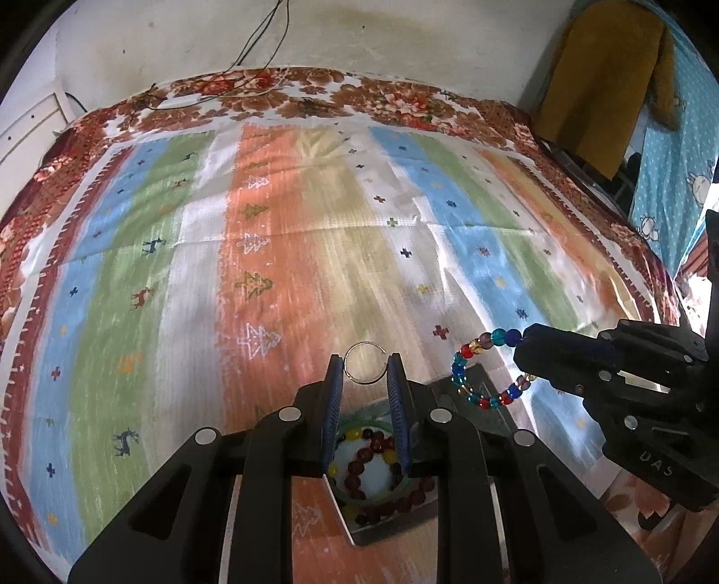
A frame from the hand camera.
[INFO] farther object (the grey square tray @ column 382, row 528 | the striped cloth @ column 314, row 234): The striped cloth
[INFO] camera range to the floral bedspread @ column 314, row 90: 26.7 in
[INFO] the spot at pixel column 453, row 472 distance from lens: 2.2 in
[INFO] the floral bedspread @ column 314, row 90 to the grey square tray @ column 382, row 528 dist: 39.1 in
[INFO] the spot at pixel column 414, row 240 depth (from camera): 14.7 in
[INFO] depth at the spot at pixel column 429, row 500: 7.0 in
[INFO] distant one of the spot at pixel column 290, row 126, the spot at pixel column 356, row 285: The spot at pixel column 290, row 126
